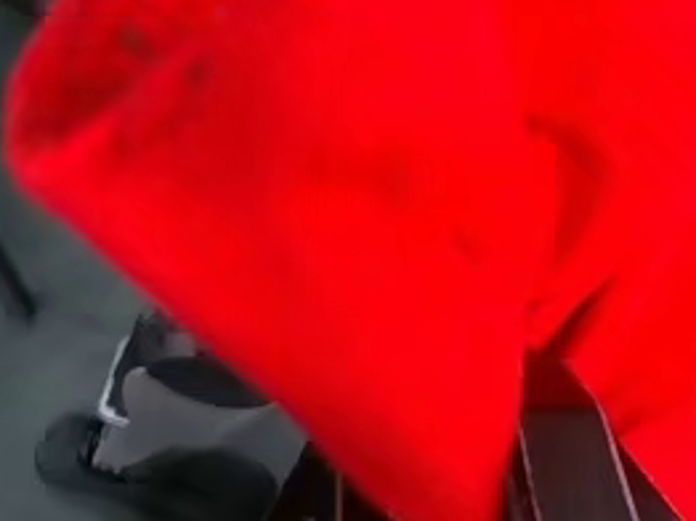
Operator: Distance of the surface at (354, 299) relative to the surface at (357, 190)? In cm, please. Answer in JSON.
Robot: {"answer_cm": 0.7}
Operator: How far is the surface at (357, 190) from me, looking through this camera? In cm, please. Answer in JSON.
Robot: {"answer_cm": 6.4}
Operator: Let me know the depth of the surface at (439, 394). In cm, please. Answer in JSON.
Robot: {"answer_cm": 6.5}
Operator: Given 6 centimetres, is the surface at (641, 227) nearer the camera than that? Answer in JSON.
Robot: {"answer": false}
Operator: Find the distance between the surface at (333, 400) and the camera. In cm, please. Answer in JSON.
Robot: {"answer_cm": 6.4}
Operator: How far off is the surface at (641, 317) from the surface at (580, 354)? In cm, please. Answer in JSON.
Robot: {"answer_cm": 0.8}
